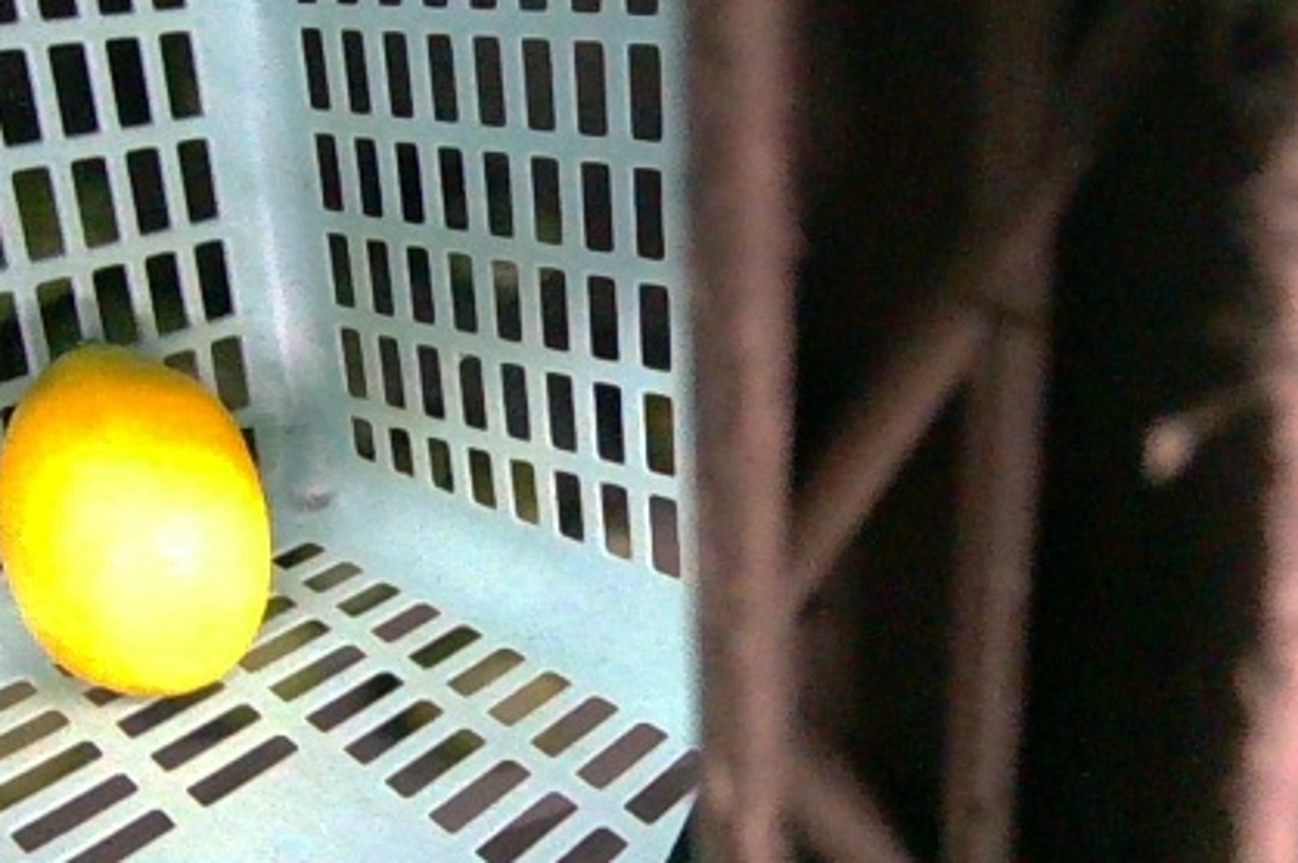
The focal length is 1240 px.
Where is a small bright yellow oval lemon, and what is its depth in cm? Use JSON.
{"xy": [131, 523], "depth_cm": 27.0}
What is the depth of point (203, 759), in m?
0.28
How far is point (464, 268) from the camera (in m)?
0.31
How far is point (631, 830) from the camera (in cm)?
26.1
